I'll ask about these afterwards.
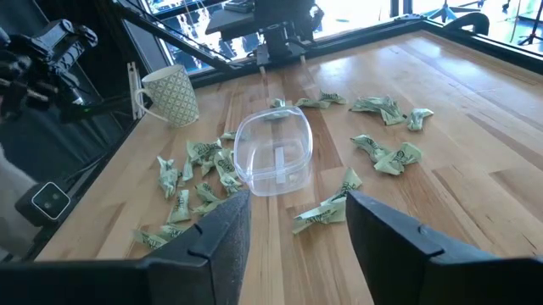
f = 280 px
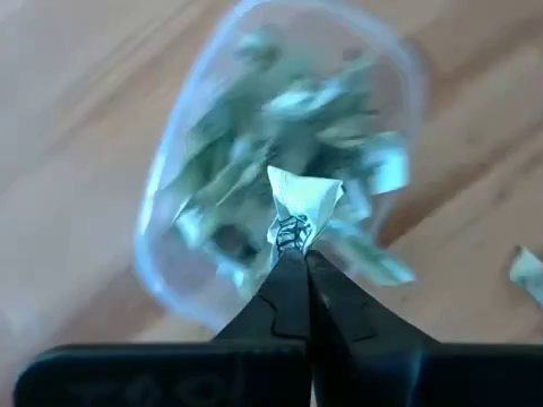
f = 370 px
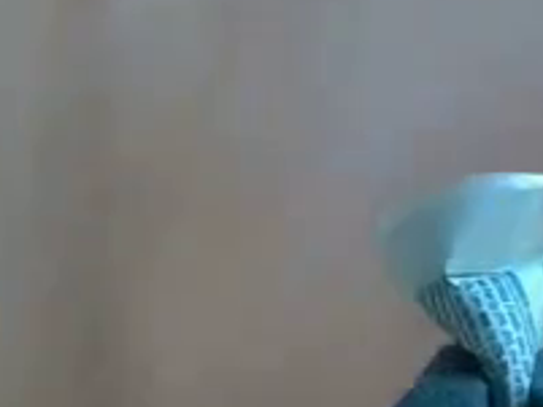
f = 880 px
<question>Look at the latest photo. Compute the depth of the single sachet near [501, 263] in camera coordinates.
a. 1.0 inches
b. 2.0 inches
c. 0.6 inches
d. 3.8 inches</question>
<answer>d.</answer>
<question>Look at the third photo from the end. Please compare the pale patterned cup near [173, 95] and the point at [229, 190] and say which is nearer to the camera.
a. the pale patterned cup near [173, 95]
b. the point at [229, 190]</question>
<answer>b.</answer>
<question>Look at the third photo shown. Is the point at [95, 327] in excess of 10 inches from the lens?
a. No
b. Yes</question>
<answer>a.</answer>
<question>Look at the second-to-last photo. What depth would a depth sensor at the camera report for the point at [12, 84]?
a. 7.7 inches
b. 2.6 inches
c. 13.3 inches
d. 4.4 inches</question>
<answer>a.</answer>
